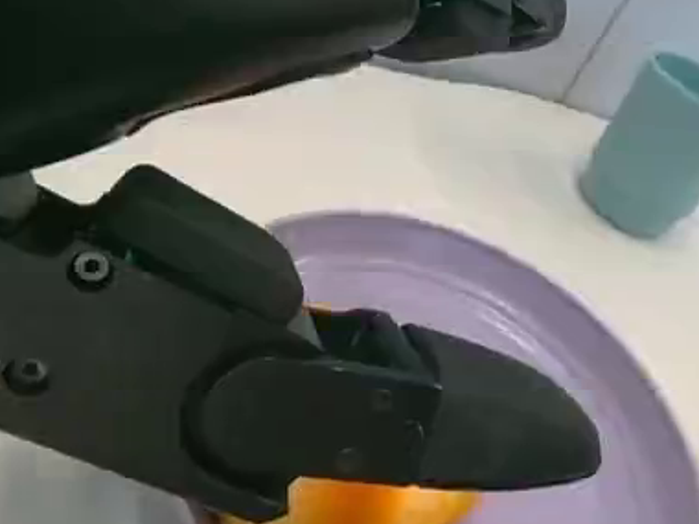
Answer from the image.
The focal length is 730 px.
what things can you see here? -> there's a plate with something orange on it, a cup, a pale tabletop and the black robot gripper.
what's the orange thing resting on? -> a purple plate
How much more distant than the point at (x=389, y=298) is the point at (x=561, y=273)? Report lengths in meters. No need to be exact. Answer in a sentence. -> In this image, the point at (x=561, y=273) is behind the point at (x=389, y=298) by roughly 0.10 m.
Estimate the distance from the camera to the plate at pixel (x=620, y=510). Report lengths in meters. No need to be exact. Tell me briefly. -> The depth of the plate at pixel (x=620, y=510) is 0.28 m.
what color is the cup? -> the cup is a muted teal, kind of blue-green.
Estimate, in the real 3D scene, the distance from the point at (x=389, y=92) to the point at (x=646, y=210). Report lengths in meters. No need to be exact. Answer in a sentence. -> A straight line from the point at (x=389, y=92) to the point at (x=646, y=210) would be 0.19 m long.
